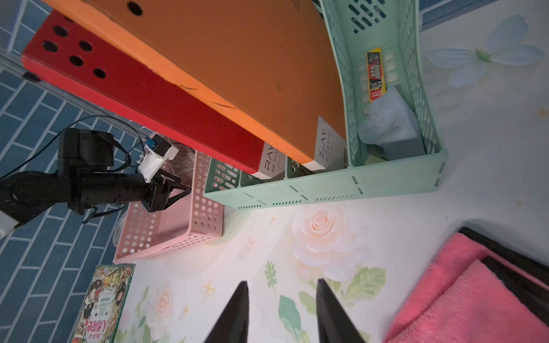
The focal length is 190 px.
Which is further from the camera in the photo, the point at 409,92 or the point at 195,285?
the point at 195,285

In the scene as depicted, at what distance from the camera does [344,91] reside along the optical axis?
0.251 metres

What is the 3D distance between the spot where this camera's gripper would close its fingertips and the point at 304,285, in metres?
0.211

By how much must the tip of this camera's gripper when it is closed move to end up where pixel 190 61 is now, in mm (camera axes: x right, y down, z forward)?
(-62, -128, 43)

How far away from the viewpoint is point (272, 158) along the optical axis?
285 mm

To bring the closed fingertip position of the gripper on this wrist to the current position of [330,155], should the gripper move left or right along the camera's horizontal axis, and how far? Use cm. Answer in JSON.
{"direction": "right", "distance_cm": 6.8}

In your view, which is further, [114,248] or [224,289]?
[114,248]

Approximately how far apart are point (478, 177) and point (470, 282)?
117 mm

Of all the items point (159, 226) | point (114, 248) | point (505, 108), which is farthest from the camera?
point (114, 248)

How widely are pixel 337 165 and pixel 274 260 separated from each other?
176mm

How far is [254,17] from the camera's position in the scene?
190mm

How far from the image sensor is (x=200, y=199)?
0.366m

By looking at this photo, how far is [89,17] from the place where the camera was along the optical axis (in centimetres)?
10.2

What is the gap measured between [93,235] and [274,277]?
0.667 metres

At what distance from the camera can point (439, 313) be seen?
0.611ft

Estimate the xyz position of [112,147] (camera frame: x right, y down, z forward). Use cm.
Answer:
(-29.5, -4.9, 34.6)

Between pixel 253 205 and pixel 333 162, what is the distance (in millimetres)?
173

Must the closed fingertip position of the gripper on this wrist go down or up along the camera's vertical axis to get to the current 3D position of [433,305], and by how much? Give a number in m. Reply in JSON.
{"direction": "down", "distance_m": 0.070}

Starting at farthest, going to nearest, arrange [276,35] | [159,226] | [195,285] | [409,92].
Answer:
[159,226]
[195,285]
[409,92]
[276,35]

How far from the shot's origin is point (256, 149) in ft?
0.883

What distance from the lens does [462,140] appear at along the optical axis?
24.3cm

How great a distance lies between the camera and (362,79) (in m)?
0.341

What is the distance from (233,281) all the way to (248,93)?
0.302 metres

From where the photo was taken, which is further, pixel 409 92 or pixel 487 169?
pixel 409 92

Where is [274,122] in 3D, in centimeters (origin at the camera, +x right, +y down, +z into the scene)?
(-0.1, -5.0, 19.0)

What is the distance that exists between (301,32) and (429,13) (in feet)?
0.770

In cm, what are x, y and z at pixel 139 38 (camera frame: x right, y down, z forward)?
(-8.2, -7.8, 11.6)
